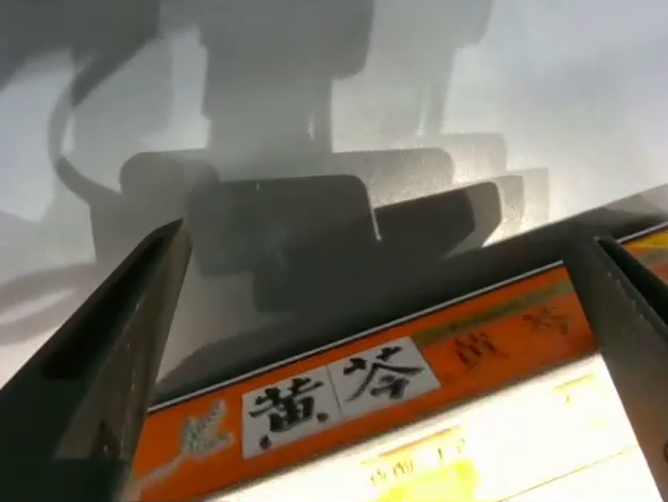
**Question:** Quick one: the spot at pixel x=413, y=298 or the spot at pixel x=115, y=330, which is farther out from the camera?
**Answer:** the spot at pixel x=413, y=298

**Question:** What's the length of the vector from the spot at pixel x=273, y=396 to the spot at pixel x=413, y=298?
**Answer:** about 2.2 inches

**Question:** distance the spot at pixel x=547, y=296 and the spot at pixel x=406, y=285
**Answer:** about 1.7 inches

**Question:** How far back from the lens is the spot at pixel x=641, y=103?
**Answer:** about 6.1 inches

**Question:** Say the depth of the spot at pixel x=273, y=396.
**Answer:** about 5.5 inches

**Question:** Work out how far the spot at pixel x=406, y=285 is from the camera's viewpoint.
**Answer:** about 6.3 inches

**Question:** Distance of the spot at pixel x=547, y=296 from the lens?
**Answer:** about 5.7 inches

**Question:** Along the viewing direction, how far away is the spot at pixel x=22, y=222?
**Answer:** about 5.4 inches

